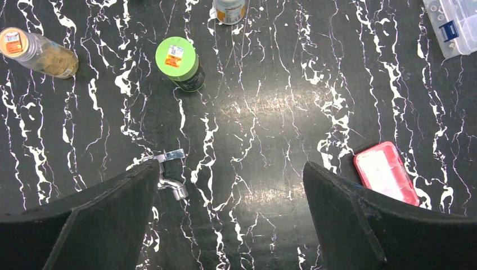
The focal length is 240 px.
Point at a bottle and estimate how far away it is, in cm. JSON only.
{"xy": [40, 54], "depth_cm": 32.7}
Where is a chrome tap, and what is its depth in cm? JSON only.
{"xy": [174, 185], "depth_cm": 38.5}
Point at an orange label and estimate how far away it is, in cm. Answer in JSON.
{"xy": [172, 61], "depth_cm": 29.5}
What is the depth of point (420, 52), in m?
0.40
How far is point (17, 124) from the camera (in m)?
0.40
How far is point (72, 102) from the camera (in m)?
0.40
